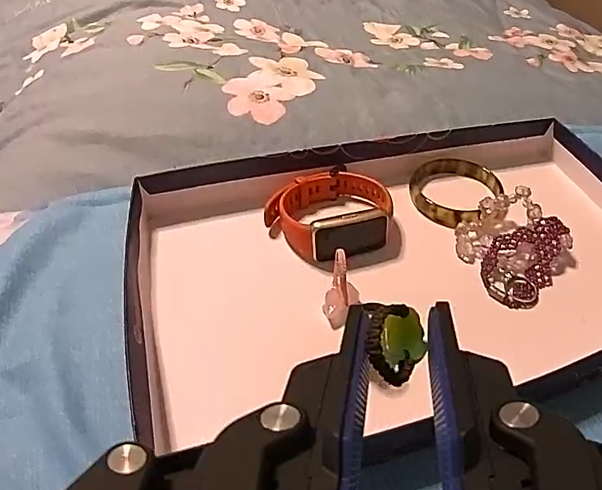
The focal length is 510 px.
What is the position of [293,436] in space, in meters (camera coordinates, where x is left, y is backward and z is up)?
(0.002, -0.081, -0.032)

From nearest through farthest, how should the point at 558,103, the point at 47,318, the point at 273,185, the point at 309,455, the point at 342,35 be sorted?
the point at 309,455
the point at 47,318
the point at 273,185
the point at 558,103
the point at 342,35

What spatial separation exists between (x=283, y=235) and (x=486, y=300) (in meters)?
0.120

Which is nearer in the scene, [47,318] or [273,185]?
[47,318]

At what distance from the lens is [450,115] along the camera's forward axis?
532 mm

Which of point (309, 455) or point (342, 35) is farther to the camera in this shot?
point (342, 35)

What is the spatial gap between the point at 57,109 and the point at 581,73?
75.6 cm

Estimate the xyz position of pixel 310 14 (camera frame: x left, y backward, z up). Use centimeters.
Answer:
(-0.6, -86.4, 42.1)

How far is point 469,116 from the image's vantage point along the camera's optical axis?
536 millimetres

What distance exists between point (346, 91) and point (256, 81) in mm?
105

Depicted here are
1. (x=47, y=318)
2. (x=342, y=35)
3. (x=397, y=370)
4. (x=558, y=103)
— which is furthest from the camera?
(x=342, y=35)

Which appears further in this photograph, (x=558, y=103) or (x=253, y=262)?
(x=558, y=103)

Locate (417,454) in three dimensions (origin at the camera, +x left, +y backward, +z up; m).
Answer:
(-0.045, -0.192, -0.087)

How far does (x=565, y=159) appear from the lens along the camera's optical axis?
330 mm

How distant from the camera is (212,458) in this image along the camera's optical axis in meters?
0.076

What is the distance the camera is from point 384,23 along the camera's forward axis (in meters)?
0.859

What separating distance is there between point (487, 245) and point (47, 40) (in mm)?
776

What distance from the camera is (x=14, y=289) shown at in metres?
0.258

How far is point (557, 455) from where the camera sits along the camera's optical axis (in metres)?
0.067

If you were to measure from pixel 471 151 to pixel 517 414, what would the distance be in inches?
11.14

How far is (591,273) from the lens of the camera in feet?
0.850

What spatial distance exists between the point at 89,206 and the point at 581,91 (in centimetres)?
64.7

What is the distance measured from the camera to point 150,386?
0.683 feet
